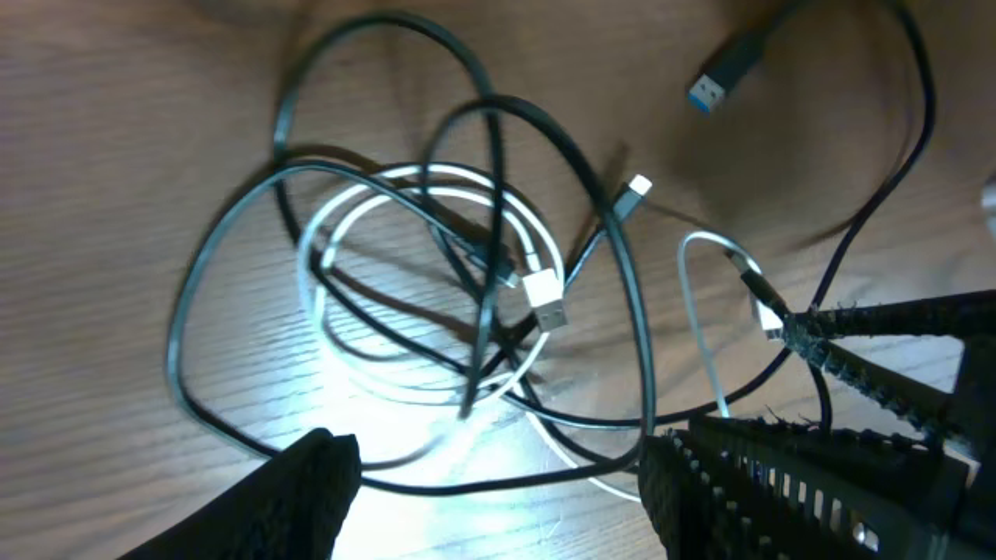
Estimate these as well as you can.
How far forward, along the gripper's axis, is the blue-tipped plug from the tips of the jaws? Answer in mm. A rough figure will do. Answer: ~187 millimeters
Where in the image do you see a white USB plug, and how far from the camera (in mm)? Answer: (543, 291), 239 millimeters
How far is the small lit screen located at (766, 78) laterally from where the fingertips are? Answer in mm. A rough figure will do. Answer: I don't see a small lit screen.
